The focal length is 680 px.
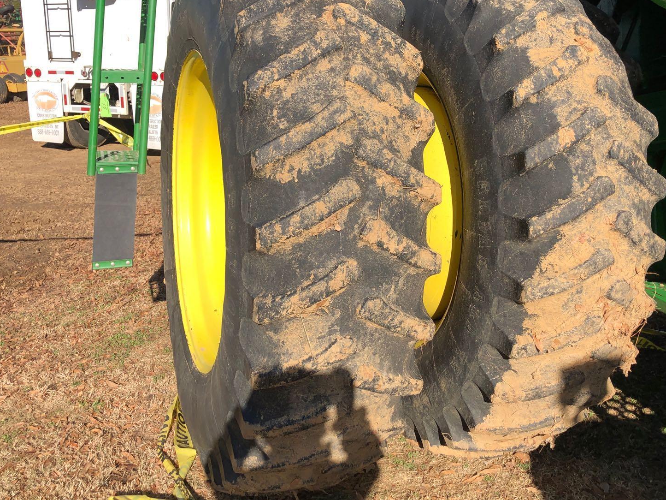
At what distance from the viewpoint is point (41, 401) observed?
3449 millimetres

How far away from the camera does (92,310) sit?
460 centimetres

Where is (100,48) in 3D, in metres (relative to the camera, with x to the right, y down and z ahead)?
(-1.14, -0.99, 3.33)

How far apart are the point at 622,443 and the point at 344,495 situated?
1.22 metres

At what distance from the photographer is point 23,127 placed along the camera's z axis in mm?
5238

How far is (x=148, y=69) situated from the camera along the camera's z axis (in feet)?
10.4

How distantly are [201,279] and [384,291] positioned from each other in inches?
57.4

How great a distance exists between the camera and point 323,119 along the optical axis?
5.39ft

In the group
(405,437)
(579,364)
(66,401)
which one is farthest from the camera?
(66,401)

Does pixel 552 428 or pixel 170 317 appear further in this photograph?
pixel 170 317

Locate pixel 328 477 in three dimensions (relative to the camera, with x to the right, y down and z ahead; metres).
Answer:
(-0.01, 0.68, 2.05)

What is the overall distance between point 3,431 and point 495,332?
239 cm

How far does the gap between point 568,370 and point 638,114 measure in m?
0.77

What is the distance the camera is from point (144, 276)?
17.2 ft

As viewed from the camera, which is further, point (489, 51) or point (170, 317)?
point (170, 317)

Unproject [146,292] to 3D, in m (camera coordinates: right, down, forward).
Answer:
(-1.33, 0.30, 4.90)

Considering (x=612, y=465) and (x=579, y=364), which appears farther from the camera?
(x=612, y=465)

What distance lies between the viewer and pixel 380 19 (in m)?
1.81

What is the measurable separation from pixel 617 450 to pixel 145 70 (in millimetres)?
2694

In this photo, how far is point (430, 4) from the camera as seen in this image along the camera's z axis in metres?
2.18

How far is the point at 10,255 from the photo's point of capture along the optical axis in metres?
5.77

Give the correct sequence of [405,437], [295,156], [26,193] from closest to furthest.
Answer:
[295,156], [405,437], [26,193]

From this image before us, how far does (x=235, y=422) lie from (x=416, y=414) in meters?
0.74
